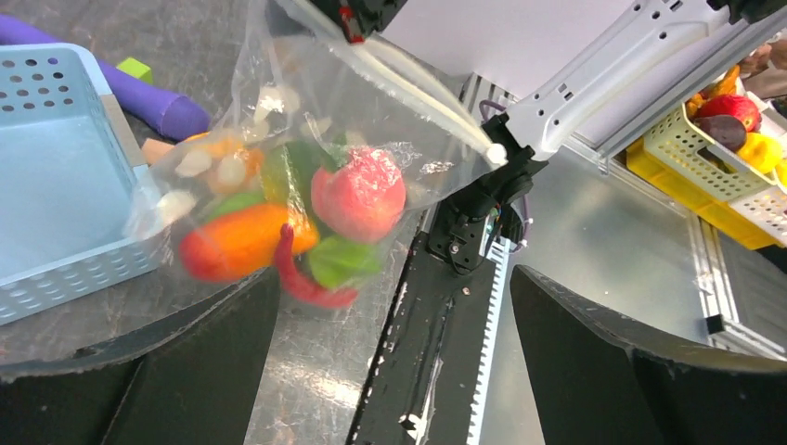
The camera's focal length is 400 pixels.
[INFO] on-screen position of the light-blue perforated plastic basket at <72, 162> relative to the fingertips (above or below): above
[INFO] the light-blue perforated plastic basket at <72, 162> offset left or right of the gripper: 12.3 in left
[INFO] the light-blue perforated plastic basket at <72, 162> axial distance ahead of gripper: 8.3 in
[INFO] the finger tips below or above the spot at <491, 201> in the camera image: below
